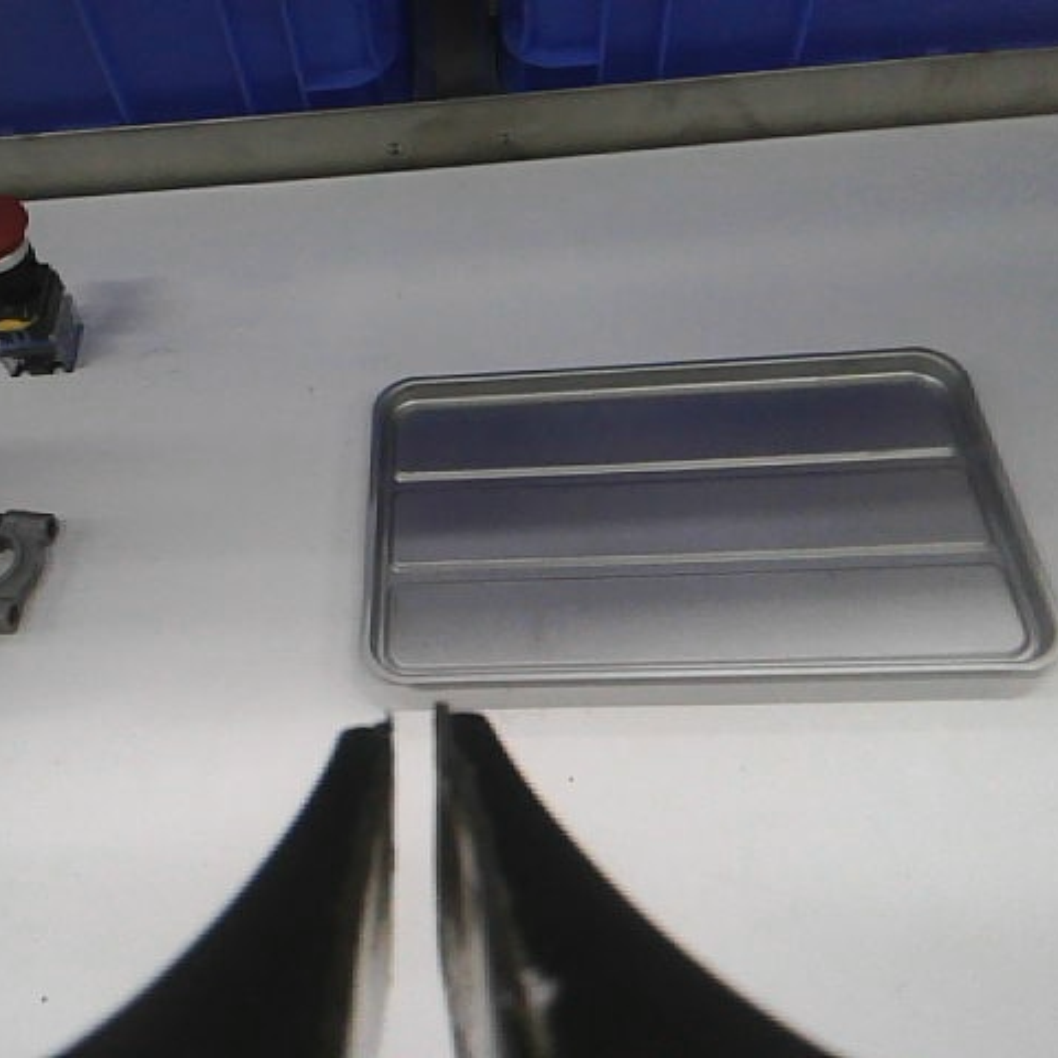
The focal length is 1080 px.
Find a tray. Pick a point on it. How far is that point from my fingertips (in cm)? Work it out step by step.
Where the fingertips would meet: at (422, 801), depth: about 11.7 cm
Tray: at (790, 516), depth: about 40.4 cm
Forward = object depth - fingertip depth = 40.4 - 11.7 = 28.7 cm
Right of the fingertips: about 14.4 cm
Down from the fingertips: about -2.7 cm
Total distance = sqrt(forward^2 + right^2 + down^2) = sqrt(28.7^2 + 14.4^2 + (-2.7)^2) = 32.2 cm
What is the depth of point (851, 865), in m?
0.33
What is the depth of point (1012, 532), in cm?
38.3
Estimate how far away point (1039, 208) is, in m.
0.49
